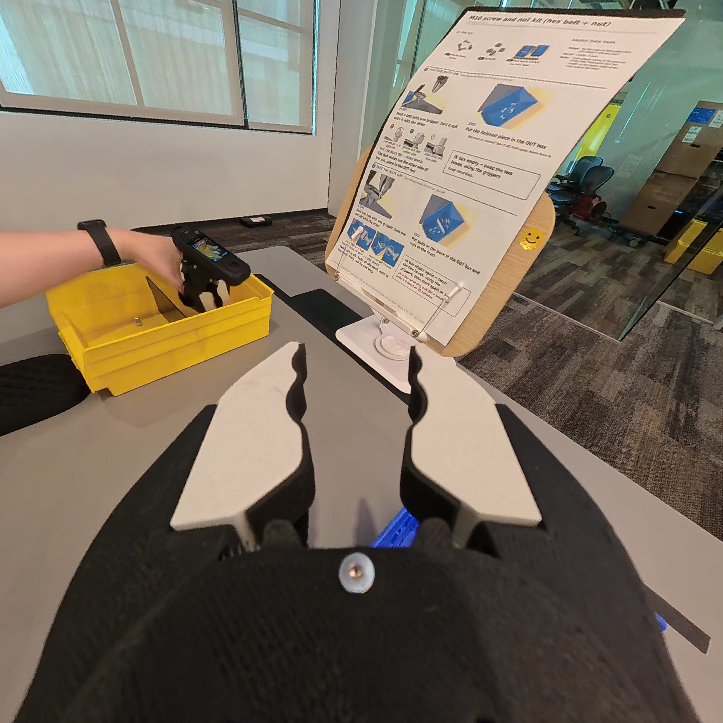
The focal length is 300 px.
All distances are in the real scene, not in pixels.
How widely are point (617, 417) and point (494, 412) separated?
81.78 inches

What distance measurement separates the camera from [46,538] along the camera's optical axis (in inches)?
12.52

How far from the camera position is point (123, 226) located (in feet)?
7.874

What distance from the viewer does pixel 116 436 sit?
411mm

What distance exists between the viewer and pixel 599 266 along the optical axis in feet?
11.792

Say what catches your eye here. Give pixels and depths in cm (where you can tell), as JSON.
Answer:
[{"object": "grey table", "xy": [117, 450], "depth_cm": 39.8}, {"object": "black mat", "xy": [35, 387], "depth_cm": 42.7}, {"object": "yellow bin", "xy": [176, 352], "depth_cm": 48.1}, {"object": "loose nut", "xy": [137, 321], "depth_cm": 56.9}, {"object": "blue bin", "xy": [395, 526], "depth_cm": 28.1}, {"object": "stand", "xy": [536, 260]}]

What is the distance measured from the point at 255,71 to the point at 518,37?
3.094 metres

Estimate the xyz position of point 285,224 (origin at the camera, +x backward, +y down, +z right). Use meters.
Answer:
(-3.165, -1.424, -0.788)

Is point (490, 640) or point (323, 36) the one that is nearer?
point (490, 640)

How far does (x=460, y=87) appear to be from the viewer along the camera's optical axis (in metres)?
0.417

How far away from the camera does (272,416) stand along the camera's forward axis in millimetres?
88

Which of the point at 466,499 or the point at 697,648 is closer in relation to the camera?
the point at 466,499

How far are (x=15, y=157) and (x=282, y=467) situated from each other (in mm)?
3040

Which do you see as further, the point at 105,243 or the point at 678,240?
the point at 678,240

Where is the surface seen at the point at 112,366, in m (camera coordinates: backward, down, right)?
(-0.423, 0.008, -0.347)

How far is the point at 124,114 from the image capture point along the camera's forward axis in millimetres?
2133

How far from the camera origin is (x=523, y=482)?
7.0 centimetres
